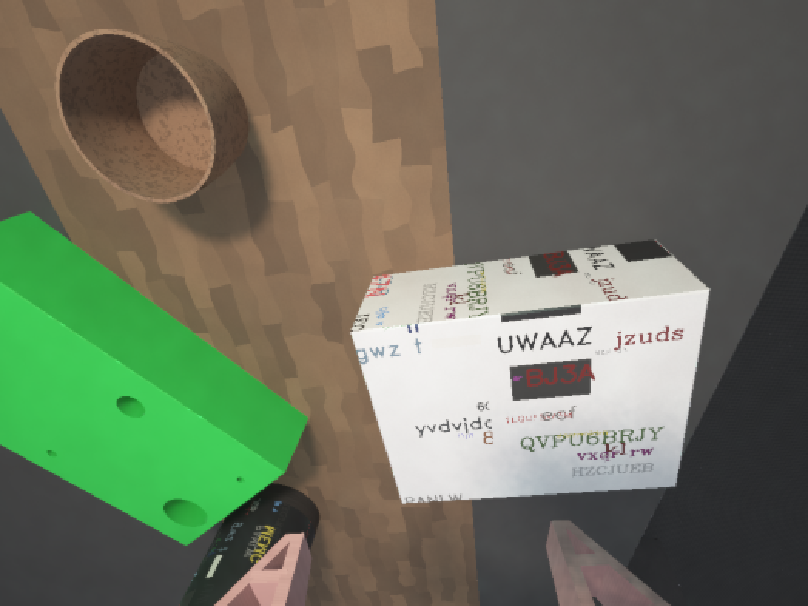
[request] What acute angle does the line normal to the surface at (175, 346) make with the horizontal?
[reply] ~0°
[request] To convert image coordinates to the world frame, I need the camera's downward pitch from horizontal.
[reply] ~62°
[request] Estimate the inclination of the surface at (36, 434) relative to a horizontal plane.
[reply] ~0°
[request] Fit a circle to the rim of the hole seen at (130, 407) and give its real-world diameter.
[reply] ~16 mm
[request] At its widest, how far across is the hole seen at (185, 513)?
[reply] ~29 mm
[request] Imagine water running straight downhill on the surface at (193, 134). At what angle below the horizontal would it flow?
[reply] ~0°
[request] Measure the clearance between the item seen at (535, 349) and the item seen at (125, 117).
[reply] ~83 mm
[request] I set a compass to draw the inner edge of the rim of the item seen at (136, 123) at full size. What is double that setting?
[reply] ~57 mm
